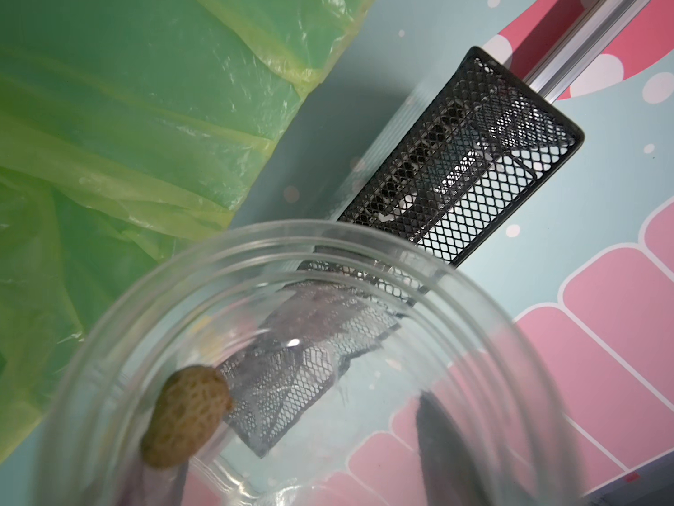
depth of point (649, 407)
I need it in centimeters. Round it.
Roughly 51 centimeters from the viewpoint.
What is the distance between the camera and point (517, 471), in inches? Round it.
Point (517, 471) sits about 8 inches away.
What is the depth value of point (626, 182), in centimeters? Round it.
The depth is 40 centimeters.
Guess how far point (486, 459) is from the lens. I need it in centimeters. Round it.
19 centimeters, roughly.
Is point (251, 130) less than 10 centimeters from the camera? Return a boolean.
false
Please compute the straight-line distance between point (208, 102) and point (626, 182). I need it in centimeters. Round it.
Estimated: 48 centimeters.
